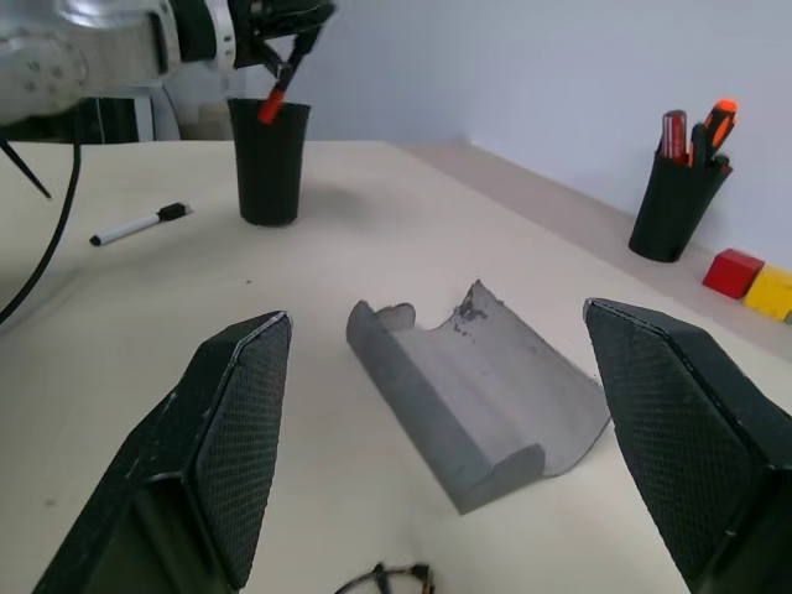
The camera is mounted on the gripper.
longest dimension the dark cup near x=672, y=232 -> 11.5 cm
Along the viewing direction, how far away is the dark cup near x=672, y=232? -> 56.7 cm
